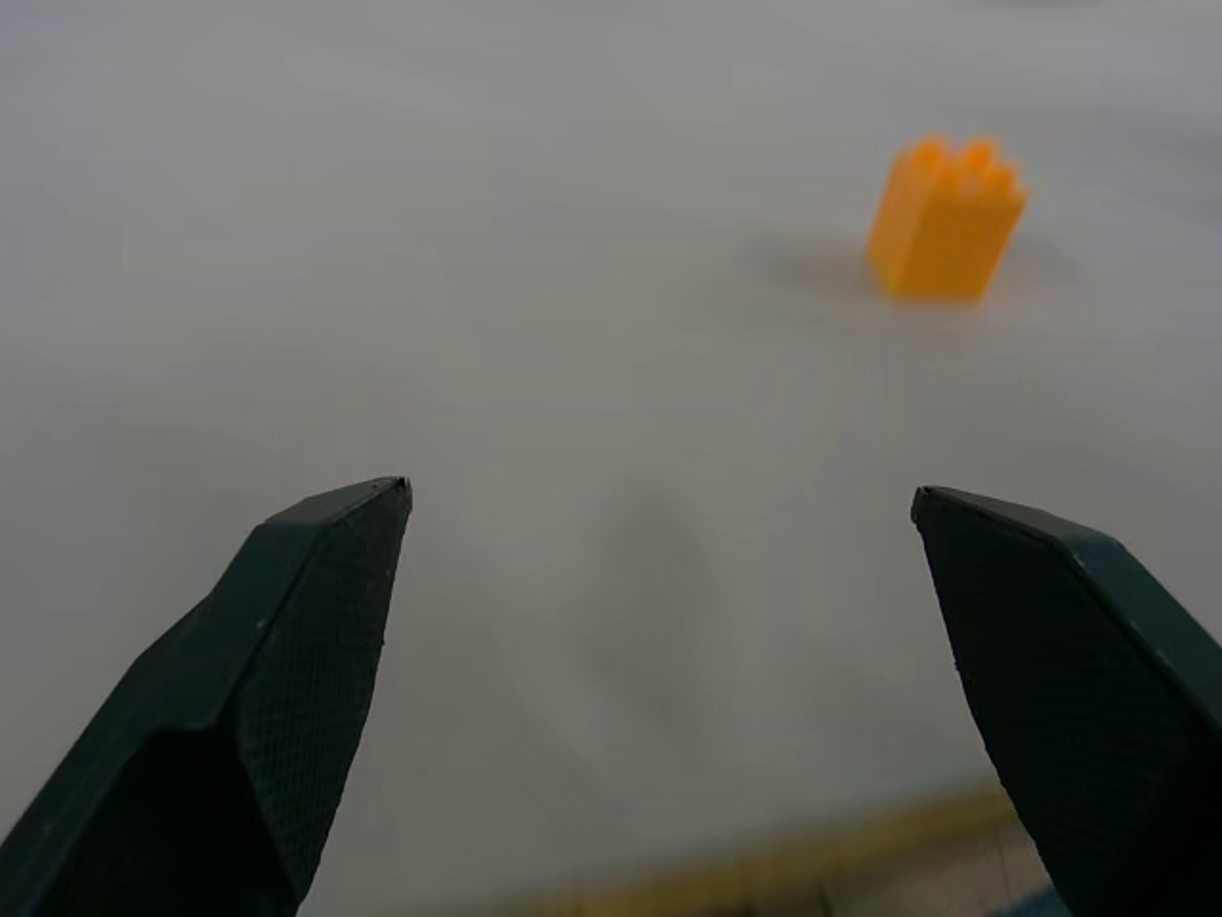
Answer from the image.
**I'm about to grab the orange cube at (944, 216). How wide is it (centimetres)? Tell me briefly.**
To grasp the orange cube at (944, 216), the gripper must open about 4.2 centimetres.

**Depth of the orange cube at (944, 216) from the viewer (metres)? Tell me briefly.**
In camera coordinates, the orange cube at (944, 216) has a depth of 0.222 metres.

